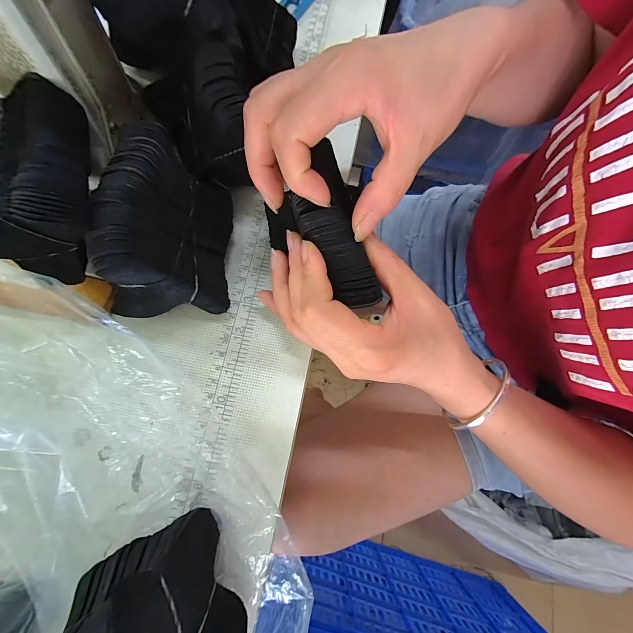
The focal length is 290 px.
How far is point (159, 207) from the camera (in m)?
0.161
